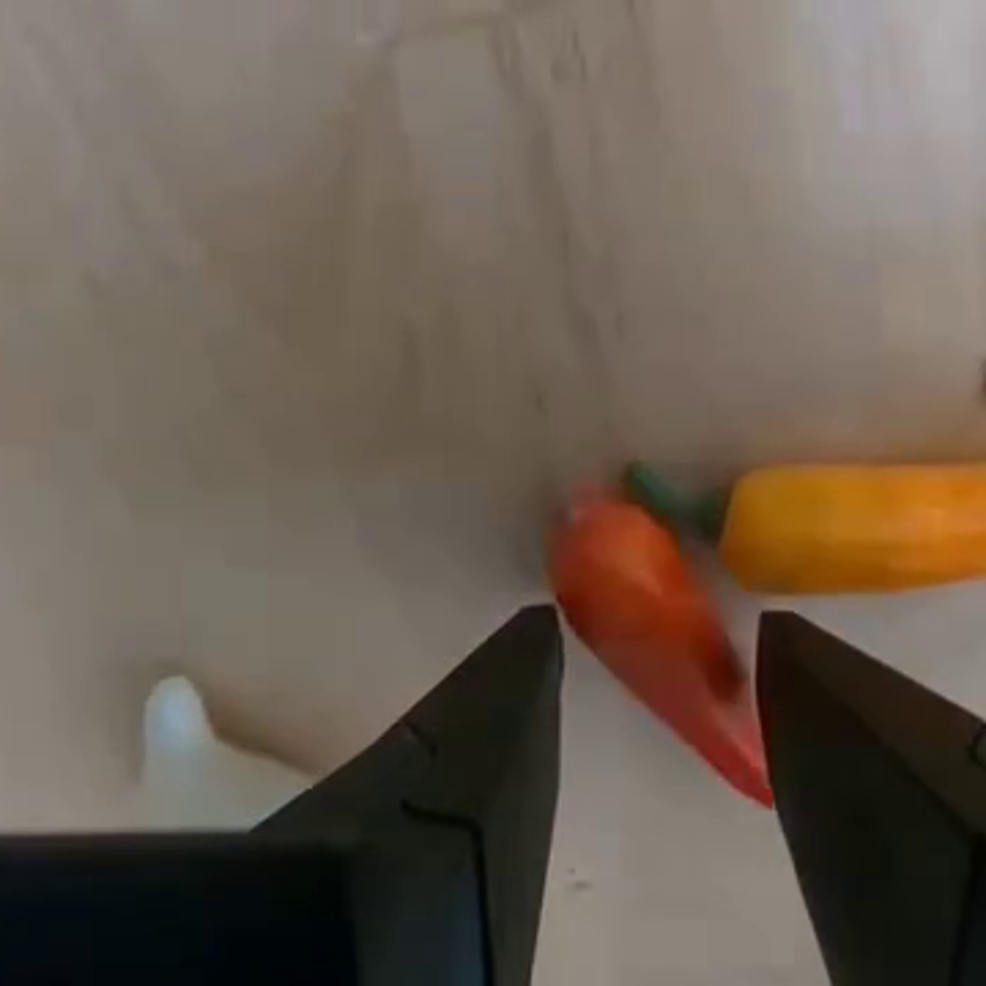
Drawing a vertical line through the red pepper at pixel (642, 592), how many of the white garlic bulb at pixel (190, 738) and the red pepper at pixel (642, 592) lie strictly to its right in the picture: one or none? none
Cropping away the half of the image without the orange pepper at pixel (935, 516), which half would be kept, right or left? right
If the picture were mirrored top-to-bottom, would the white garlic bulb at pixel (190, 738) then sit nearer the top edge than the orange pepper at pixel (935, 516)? yes
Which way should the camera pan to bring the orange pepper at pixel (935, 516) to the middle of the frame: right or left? right
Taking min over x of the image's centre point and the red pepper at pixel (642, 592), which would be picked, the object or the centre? the centre
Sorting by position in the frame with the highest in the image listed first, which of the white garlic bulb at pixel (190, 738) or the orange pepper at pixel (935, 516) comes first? the orange pepper
